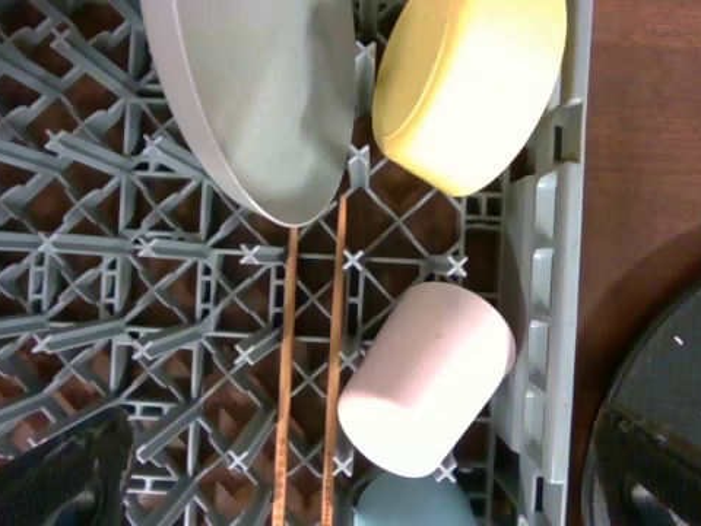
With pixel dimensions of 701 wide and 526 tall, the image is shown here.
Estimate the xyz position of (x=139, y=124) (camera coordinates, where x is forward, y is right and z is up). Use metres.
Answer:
(0.333, -0.146, 0.096)

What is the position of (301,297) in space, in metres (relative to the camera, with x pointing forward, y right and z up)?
(0.324, -0.033, -0.023)

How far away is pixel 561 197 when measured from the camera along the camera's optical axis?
0.235 meters

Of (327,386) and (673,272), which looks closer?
(327,386)

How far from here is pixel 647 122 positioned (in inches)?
12.90

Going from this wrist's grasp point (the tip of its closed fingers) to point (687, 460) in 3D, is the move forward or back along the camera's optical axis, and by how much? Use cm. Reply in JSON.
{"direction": "back", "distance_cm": 2.8}

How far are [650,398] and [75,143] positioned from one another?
0.398m

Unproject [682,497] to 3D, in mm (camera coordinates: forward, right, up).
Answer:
(67, 49, -34)

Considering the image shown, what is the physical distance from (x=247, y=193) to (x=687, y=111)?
0.319m

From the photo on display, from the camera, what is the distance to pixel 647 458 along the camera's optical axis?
0.075 meters

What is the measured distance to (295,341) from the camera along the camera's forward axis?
324 millimetres

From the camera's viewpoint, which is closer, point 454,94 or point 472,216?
point 454,94

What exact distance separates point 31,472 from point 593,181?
35.0cm

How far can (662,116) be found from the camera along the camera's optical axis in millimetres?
327

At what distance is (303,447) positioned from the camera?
0.319m

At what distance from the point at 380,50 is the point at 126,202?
20.0cm

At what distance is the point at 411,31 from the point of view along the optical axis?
0.783ft

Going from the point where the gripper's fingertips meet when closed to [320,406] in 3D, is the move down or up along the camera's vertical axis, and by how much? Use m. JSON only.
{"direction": "down", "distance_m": 0.065}

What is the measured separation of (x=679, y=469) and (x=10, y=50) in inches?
14.29

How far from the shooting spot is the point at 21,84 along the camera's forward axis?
1.107 ft

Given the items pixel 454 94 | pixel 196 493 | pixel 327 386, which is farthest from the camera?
pixel 196 493

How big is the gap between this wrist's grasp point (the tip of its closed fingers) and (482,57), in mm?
168

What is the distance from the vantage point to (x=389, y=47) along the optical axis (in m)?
0.265

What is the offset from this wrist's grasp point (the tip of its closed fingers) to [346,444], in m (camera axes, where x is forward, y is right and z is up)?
(0.163, -0.004, -0.065)

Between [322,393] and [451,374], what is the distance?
0.112 m

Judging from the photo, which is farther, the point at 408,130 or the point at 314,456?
the point at 314,456

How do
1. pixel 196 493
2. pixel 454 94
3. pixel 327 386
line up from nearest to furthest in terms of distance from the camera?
pixel 454 94 → pixel 327 386 → pixel 196 493
